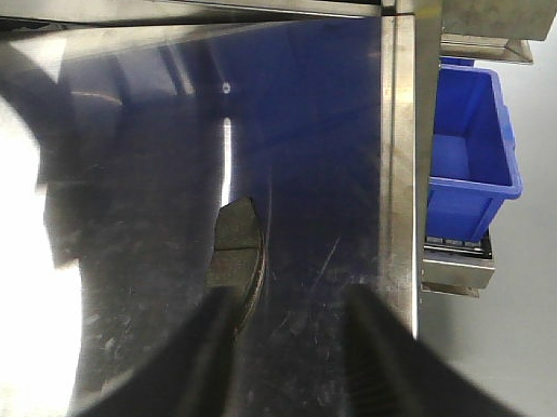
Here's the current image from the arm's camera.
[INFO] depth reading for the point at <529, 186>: 135.3 cm
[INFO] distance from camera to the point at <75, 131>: 51.5 cm
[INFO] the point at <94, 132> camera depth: 51.0 cm
